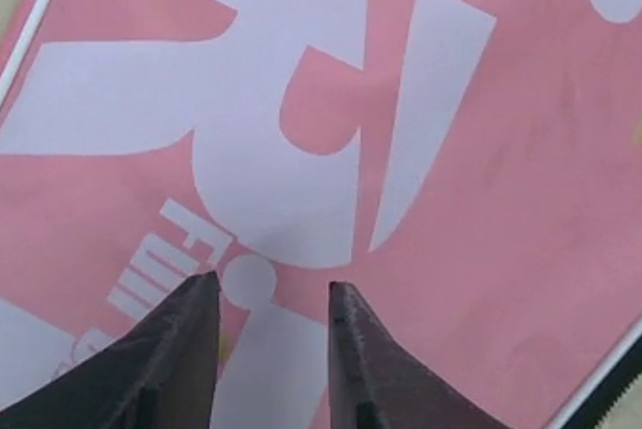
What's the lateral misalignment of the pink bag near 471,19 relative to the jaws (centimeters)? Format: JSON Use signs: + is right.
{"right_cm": 5.0}
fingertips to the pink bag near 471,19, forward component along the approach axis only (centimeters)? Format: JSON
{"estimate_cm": 7.6}
